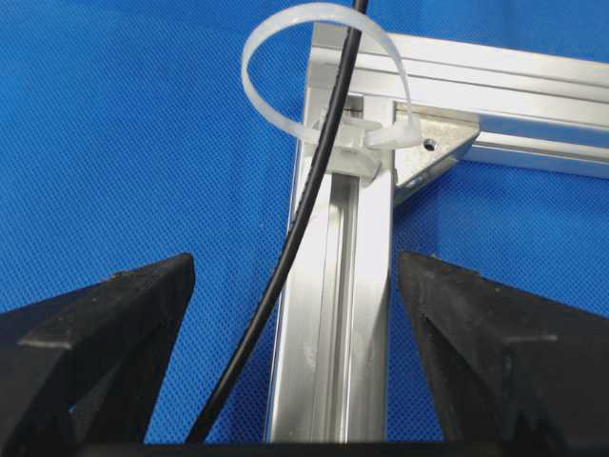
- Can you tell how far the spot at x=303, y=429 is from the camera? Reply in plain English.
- The camera is separated from the spot at x=303, y=429 by 0.155 metres.
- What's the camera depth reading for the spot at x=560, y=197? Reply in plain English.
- From the look of it, the spot at x=560, y=197 is 0.219 metres from the camera.
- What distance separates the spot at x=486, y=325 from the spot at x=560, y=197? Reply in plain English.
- Straight-line distance, the spot at x=486, y=325 to the spot at x=560, y=197: 0.136 metres.
